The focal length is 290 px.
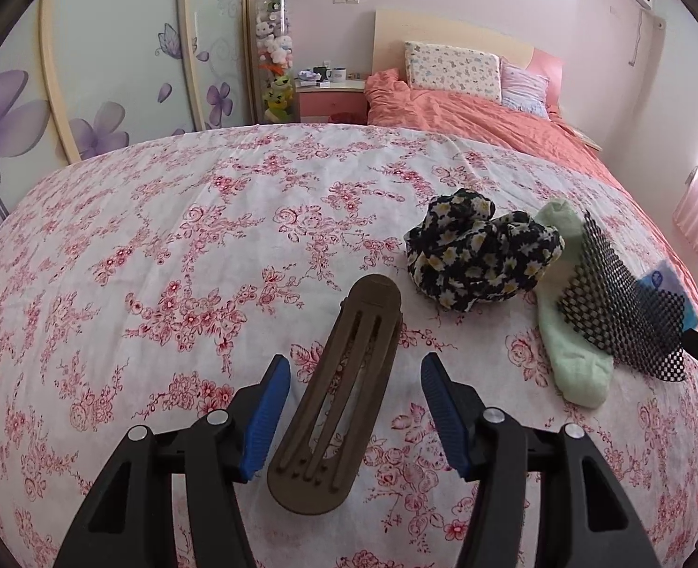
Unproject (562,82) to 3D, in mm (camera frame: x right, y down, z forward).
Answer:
(1782, -1724, 1473)

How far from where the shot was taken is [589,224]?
13.2 cm

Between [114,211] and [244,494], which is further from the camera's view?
[114,211]

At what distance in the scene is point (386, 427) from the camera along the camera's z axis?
0.113 metres

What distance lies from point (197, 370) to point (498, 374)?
151 millimetres

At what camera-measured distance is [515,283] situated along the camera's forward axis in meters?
0.125

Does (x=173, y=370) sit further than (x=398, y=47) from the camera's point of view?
No

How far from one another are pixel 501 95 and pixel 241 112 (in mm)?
1864

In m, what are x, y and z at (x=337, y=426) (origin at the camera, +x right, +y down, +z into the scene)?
(-0.005, 0.059, 0.109)

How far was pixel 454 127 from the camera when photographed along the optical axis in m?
1.043

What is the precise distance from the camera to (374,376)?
4.60 inches

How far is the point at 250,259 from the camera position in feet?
0.564

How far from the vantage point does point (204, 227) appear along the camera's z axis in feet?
0.630

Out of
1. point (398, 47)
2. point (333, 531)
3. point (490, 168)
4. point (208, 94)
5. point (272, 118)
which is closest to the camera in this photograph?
point (333, 531)

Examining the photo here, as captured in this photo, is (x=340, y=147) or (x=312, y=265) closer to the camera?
(x=312, y=265)

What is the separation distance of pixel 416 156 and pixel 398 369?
0.228 metres

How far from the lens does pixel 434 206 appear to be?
0.135m

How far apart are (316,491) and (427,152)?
0.307 m

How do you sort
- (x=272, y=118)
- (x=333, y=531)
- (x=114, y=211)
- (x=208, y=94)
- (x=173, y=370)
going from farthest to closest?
(x=272, y=118)
(x=208, y=94)
(x=114, y=211)
(x=173, y=370)
(x=333, y=531)

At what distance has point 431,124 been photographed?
41.66 inches

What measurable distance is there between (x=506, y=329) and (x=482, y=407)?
0.084 meters

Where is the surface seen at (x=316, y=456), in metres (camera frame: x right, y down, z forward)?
(-0.013, 0.065, 0.095)

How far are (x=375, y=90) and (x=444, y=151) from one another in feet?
4.736
